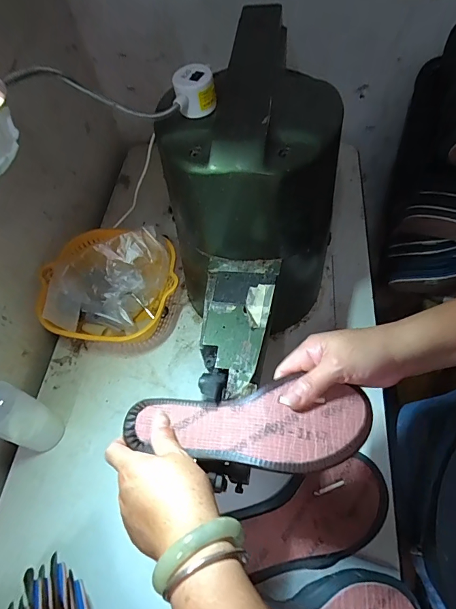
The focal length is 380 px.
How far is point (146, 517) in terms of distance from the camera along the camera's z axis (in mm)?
284

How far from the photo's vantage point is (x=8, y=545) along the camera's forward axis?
48.1 cm

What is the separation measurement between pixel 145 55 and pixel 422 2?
1.506 ft

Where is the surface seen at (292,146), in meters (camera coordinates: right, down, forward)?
(0.061, -0.151, 0.361)

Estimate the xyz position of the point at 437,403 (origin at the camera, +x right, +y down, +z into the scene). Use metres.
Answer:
(0.295, 0.139, 0.533)

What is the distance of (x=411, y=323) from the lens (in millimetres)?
344

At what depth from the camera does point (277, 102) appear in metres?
0.369

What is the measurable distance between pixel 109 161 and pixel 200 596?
28.74 inches

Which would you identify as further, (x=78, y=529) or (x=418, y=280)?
(x=418, y=280)

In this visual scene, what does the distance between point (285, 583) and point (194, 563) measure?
266 mm

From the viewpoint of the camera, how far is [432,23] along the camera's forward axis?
1.843 ft

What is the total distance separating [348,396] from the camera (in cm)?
34.9

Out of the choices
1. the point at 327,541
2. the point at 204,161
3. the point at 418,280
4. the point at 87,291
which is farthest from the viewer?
the point at 418,280

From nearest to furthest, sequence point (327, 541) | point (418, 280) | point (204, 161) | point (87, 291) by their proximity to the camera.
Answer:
point (204, 161) < point (327, 541) < point (87, 291) < point (418, 280)

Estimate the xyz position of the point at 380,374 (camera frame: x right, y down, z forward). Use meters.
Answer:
(0.135, 0.062, 0.335)

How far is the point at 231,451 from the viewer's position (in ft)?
1.101

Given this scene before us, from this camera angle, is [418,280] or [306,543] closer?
[306,543]

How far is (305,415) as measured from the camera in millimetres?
340

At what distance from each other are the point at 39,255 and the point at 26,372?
187 mm

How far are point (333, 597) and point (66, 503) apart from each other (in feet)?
1.124

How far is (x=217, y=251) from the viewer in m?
0.462

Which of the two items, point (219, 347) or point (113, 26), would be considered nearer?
point (219, 347)

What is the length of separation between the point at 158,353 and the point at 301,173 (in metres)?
0.361
